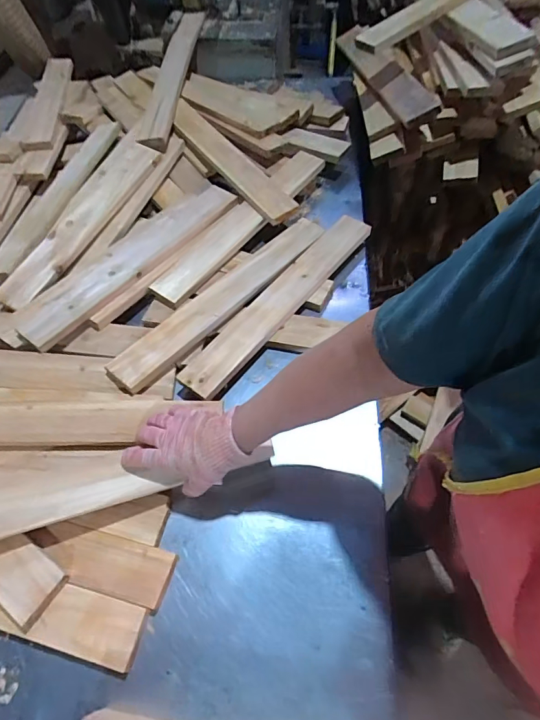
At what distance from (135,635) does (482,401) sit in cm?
49.2

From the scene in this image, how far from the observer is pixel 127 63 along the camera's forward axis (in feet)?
5.062

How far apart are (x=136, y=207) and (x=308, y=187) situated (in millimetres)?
414

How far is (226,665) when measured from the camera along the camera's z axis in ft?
1.700

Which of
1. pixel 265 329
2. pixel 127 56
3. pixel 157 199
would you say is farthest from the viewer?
pixel 127 56

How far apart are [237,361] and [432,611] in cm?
94.4

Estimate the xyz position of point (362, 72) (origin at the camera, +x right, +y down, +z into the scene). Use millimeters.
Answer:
(235, -729, 1063)

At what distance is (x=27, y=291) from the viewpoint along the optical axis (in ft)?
2.628

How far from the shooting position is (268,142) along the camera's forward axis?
104.9 cm

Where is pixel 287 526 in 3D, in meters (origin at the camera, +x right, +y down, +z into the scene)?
(0.025, 0.238, 0.600)

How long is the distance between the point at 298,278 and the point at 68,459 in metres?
0.513

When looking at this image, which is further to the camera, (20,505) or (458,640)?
(458,640)

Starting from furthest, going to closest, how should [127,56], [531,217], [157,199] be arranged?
[127,56] > [157,199] > [531,217]

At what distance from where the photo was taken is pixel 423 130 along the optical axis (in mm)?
895

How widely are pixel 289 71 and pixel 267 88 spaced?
20.3 centimetres

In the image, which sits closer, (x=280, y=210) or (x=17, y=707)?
(x=17, y=707)

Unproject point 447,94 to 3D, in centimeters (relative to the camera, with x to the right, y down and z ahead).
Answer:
(37.2, -55.7, 88.1)

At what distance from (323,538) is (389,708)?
19.5cm

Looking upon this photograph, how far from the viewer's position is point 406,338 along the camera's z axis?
34.9 centimetres

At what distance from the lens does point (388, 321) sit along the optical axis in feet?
1.215

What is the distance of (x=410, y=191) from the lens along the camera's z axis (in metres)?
1.032

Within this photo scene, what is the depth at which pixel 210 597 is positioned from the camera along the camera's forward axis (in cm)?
56.3
